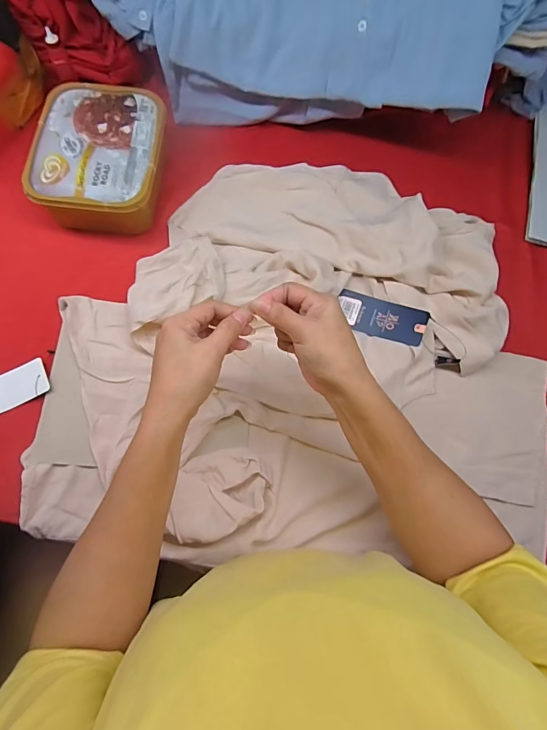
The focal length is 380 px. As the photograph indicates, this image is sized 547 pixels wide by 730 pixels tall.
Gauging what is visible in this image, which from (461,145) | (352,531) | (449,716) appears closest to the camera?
(449,716)

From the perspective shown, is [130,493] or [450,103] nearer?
[130,493]

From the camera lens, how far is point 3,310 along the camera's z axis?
497 millimetres

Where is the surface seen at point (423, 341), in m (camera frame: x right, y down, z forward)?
(0.193, -0.029, 0.511)

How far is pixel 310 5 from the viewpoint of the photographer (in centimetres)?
50.9

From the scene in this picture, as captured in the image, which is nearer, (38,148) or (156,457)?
(156,457)

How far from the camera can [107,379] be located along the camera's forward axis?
1.535 feet

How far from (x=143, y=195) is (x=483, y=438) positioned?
53.1cm

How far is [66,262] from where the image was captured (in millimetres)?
520

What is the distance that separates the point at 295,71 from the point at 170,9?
176 millimetres

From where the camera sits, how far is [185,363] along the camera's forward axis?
0.306 meters

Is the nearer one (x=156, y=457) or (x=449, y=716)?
(x=449, y=716)

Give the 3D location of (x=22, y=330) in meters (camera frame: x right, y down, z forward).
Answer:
(-0.339, -0.044, 0.499)

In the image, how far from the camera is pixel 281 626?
0.790 ft

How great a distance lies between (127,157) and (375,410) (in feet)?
1.505

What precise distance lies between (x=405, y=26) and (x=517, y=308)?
1.293ft

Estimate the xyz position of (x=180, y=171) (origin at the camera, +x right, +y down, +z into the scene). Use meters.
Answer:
(-0.146, -0.298, 0.594)

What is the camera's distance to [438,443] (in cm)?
48.5

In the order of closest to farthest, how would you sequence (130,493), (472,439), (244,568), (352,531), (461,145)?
(130,493)
(244,568)
(352,531)
(472,439)
(461,145)

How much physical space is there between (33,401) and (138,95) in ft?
1.471

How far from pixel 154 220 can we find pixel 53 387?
0.274 m

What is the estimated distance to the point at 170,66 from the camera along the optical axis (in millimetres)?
547

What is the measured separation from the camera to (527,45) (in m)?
0.520
